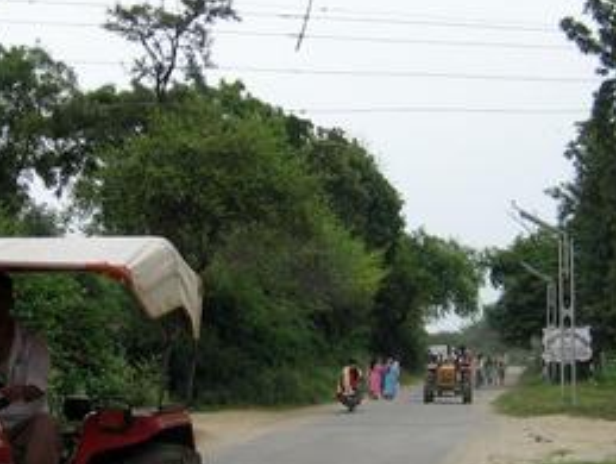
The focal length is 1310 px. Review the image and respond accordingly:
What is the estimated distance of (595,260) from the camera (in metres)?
63.7

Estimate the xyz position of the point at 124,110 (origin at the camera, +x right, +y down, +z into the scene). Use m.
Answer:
(-6.37, -4.20, 45.71)

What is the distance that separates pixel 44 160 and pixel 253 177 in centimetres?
1179

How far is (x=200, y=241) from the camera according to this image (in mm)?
36774

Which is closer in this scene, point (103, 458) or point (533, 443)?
point (103, 458)

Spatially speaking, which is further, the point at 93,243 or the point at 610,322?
the point at 610,322

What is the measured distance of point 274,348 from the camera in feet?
143

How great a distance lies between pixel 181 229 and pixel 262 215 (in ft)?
7.73

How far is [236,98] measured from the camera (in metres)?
55.2

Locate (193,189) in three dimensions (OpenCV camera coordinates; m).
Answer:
(-3.09, -1.15, 35.55)

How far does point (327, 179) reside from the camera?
63.2 m

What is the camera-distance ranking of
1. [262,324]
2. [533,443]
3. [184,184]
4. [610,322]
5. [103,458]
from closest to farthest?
[103,458] → [533,443] → [184,184] → [262,324] → [610,322]

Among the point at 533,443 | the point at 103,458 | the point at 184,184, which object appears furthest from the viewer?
the point at 184,184

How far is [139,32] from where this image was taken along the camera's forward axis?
4644 cm

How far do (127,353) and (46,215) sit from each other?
11884 mm

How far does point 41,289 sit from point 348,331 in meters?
41.2

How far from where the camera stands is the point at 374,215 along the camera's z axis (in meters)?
74.9

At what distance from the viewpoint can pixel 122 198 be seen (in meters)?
35.8

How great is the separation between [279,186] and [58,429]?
30.4 meters

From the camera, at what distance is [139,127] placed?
1808 inches

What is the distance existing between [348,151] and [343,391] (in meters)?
30.1

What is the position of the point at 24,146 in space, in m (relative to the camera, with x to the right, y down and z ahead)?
(-9.73, -2.94, 45.11)

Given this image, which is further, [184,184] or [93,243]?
[184,184]
